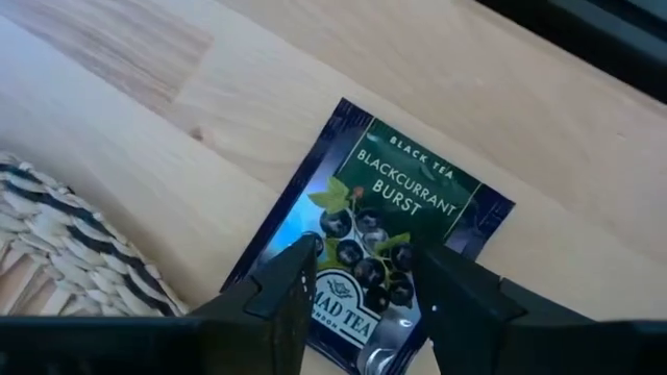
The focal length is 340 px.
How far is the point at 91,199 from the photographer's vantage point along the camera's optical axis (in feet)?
0.367

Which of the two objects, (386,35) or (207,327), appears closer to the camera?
(207,327)

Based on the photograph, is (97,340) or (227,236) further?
(227,236)

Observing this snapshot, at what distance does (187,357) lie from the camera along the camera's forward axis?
3.6 centimetres

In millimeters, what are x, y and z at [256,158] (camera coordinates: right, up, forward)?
(-26, 11, 111)

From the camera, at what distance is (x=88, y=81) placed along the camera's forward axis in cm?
11.5

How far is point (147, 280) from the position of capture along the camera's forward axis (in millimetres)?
107

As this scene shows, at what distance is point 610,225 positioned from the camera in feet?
0.345

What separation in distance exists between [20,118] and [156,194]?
56 millimetres

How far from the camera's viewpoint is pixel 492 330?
6.1cm

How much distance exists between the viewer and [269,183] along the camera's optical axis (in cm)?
11.0

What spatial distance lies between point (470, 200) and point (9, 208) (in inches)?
5.90

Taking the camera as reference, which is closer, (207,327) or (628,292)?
(207,327)

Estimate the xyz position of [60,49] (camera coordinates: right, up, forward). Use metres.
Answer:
(-0.096, 0.050, 0.116)

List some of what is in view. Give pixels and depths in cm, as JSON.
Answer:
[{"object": "blackcurrant sachet", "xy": [364, 250], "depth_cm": 10.7}]

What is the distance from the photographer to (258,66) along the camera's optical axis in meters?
0.114

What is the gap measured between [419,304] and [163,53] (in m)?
0.117
